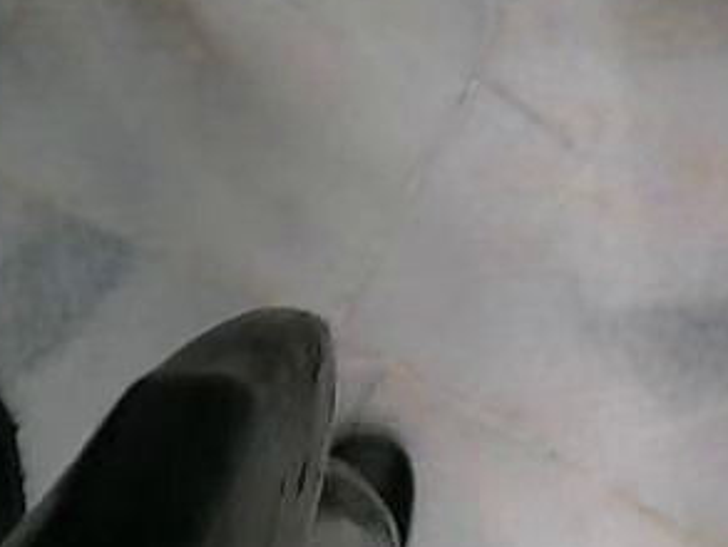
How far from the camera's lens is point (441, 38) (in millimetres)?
643

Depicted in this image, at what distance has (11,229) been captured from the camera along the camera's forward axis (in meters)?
0.670

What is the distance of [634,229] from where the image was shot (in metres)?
0.635

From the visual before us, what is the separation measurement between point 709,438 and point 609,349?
0.089 metres

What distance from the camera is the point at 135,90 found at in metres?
0.661

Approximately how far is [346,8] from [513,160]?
0.464 ft

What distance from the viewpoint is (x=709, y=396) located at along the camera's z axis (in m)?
0.634

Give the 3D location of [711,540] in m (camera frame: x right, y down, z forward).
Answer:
(0.230, 0.176, 0.634)

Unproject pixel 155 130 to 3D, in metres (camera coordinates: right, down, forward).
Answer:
(-0.130, -0.090, 0.660)

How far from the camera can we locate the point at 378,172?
64.8 centimetres

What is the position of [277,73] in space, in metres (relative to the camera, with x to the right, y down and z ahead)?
(-0.053, -0.126, 0.652)

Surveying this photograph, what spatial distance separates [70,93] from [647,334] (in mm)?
398

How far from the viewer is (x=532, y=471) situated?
0.642 meters

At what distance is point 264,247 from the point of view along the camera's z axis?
655 mm

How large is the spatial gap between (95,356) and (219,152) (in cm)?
15.4

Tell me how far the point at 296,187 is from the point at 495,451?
0.212m

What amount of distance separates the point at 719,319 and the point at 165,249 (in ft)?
1.182

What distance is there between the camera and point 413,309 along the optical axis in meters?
0.647
